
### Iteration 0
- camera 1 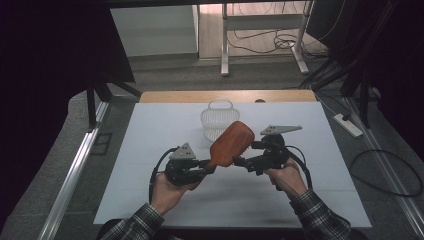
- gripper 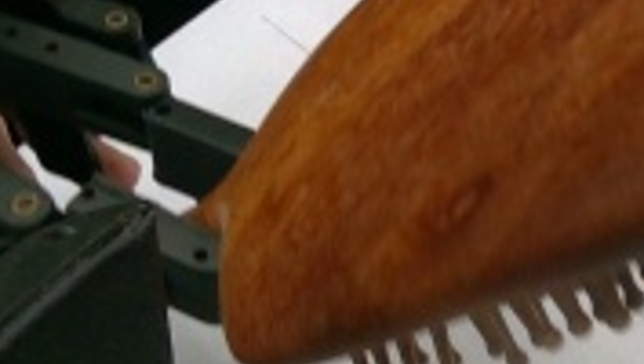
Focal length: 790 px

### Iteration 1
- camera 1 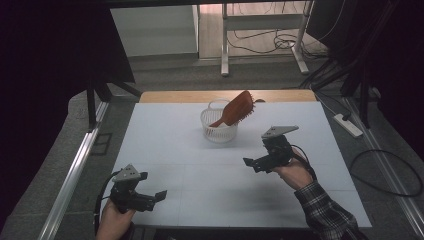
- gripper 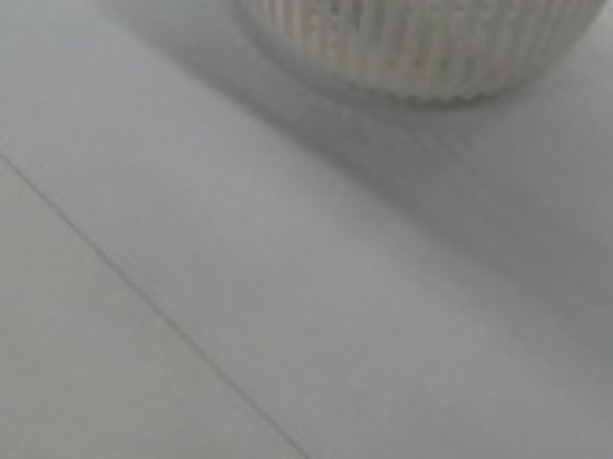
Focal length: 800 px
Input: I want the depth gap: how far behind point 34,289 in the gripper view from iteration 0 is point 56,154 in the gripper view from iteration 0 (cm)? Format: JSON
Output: {"value_cm": 15.8}
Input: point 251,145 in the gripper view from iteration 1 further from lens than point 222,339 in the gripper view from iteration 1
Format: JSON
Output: {"value": true}
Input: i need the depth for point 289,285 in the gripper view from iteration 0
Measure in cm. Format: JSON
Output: {"value_cm": 11.3}
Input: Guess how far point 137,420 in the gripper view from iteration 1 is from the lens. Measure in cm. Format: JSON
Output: {"value_cm": 20.4}
